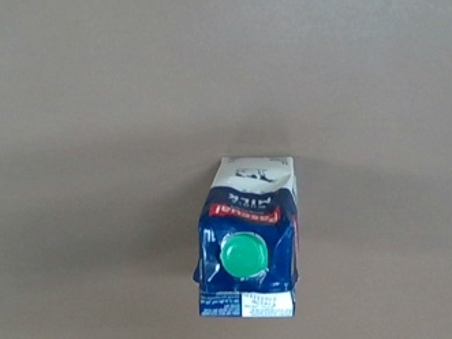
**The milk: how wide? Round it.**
3in

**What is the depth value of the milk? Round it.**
15in

